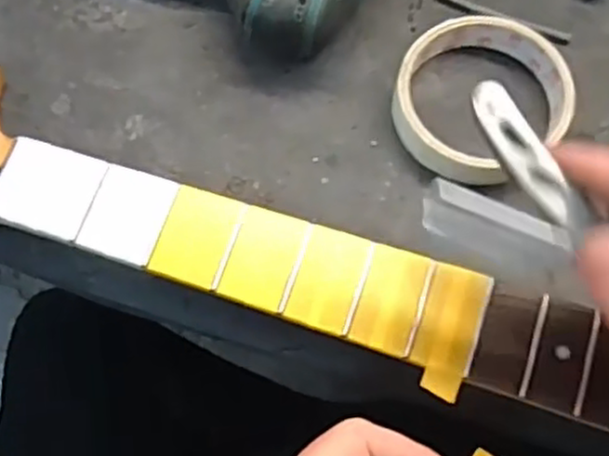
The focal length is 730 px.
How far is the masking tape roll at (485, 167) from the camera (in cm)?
36.2
